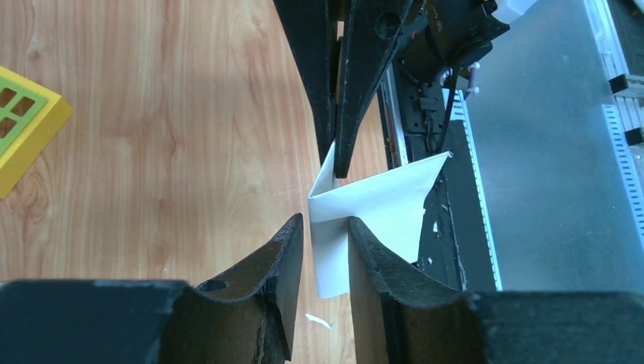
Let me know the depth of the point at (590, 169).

About 0.562 m from the camera.

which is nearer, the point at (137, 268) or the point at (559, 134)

The point at (137, 268) is in front.

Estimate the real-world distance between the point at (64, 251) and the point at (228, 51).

approx 0.261 m

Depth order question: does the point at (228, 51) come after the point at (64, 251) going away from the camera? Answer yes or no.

yes

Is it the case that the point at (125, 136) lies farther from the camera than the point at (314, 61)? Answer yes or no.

yes

